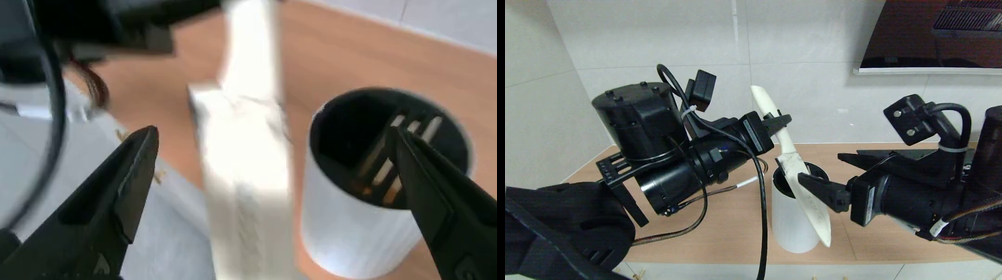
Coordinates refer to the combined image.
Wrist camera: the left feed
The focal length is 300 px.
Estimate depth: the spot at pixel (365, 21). Roughly 0.793 metres.
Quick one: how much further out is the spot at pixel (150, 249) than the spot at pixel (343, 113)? Roughly 1.053 metres.
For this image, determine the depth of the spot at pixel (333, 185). Roughly 0.268 metres.
